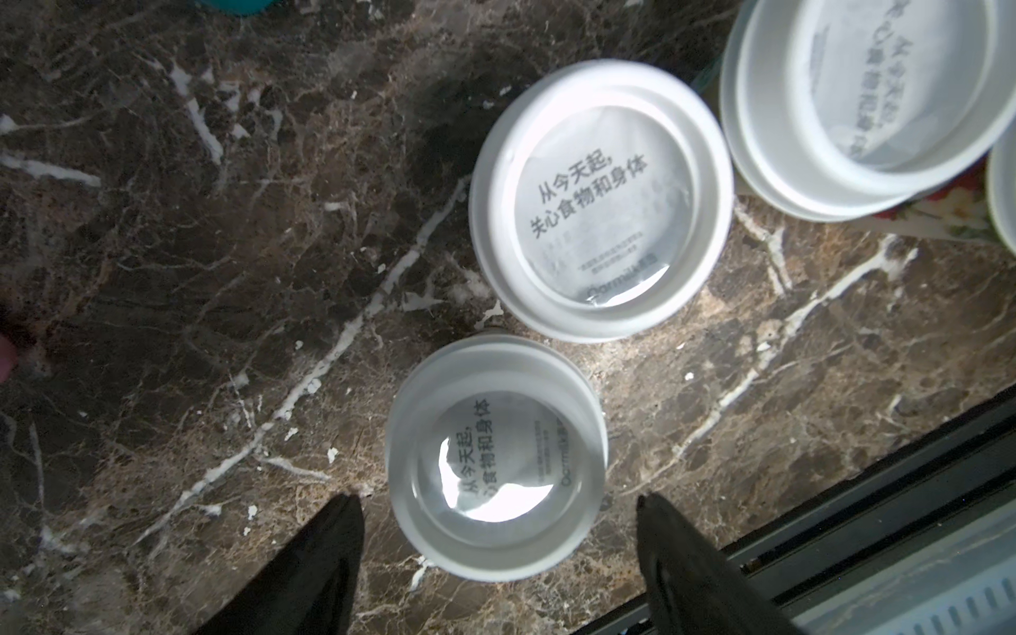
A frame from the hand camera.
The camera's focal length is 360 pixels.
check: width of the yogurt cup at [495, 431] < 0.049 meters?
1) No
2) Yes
1)
